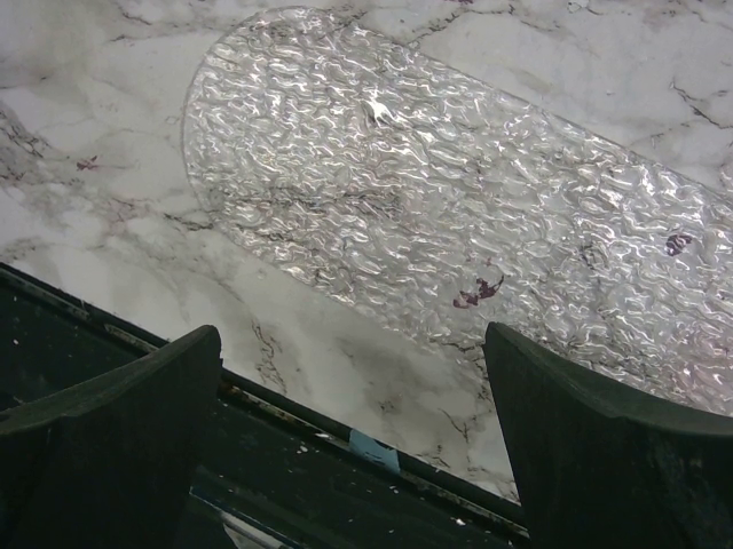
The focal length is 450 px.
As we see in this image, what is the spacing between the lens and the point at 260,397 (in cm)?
24.2

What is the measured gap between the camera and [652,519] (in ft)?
0.21

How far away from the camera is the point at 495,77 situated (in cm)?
19.0

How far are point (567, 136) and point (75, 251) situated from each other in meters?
0.26

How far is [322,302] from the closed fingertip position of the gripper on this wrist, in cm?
7.7

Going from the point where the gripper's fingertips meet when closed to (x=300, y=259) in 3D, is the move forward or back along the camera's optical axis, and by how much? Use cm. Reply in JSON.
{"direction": "forward", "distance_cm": 7.3}

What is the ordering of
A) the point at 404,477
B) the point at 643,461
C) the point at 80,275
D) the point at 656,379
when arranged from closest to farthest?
the point at 643,461 → the point at 656,379 → the point at 404,477 → the point at 80,275

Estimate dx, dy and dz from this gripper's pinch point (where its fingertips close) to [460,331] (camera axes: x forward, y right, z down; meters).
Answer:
(0.060, 0.048, 0.005)

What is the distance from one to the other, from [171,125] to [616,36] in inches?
8.18

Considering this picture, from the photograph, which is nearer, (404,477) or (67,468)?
(67,468)

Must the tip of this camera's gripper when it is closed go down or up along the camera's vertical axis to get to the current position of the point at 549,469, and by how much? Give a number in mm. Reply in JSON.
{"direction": "down", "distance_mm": 22}

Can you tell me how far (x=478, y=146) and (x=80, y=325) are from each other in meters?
0.24

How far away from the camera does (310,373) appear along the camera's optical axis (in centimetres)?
23.1

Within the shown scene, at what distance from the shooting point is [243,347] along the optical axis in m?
0.24

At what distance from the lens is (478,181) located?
198mm

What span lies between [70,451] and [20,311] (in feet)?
0.84

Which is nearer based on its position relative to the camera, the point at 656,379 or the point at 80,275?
the point at 656,379

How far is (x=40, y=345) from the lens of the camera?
10.62 inches

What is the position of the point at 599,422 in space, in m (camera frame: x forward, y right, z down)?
(0.074, 0.038, 0.024)

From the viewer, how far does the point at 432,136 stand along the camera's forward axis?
0.20 m

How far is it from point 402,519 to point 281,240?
0.518 feet

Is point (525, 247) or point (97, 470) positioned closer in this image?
point (97, 470)

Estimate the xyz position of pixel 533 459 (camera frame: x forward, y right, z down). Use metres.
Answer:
(0.106, 0.039, 0.043)

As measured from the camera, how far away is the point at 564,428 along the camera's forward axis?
88 mm

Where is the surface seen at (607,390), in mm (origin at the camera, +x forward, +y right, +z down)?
(87, 46, 22)

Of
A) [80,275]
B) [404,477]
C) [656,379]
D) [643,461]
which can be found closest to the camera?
[643,461]

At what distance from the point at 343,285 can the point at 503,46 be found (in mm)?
127
